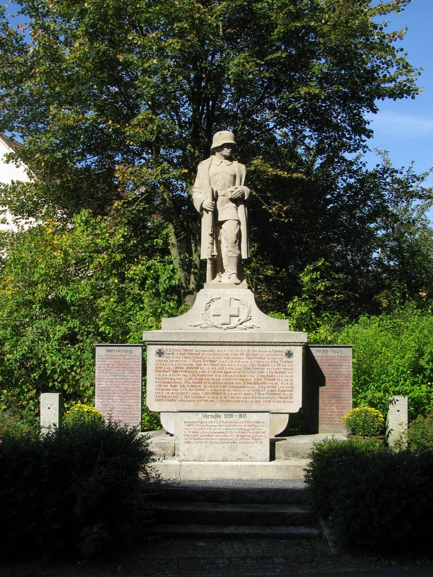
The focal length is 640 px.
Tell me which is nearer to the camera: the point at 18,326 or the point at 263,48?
the point at 18,326

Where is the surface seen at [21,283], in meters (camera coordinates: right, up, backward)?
(-4.04, 0.11, -13.26)

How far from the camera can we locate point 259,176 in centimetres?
1603

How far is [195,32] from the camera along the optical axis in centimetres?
1446

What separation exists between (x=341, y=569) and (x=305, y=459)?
2706mm

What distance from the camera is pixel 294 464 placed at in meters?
7.88

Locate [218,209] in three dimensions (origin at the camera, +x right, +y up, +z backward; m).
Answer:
(0.03, 1.25, -10.11)

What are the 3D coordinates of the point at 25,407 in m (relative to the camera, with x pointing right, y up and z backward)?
(-3.93, -2.45, -13.16)

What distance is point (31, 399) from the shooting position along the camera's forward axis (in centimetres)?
1318

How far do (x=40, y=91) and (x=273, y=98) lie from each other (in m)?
5.86

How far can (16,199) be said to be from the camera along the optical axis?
55.4 feet

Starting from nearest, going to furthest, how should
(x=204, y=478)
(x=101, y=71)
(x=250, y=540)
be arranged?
(x=250, y=540)
(x=204, y=478)
(x=101, y=71)

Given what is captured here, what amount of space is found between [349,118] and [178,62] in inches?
190

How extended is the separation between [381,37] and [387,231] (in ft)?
20.1

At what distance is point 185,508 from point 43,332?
699 centimetres

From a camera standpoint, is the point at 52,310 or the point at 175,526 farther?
the point at 52,310

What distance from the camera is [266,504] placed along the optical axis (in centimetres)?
699

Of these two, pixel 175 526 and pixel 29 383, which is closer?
pixel 175 526

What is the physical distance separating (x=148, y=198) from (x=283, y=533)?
11886 mm

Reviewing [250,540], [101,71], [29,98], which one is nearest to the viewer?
[250,540]

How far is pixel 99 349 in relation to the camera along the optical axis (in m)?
10.3

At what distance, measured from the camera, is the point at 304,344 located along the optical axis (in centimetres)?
966

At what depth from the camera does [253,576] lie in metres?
5.36
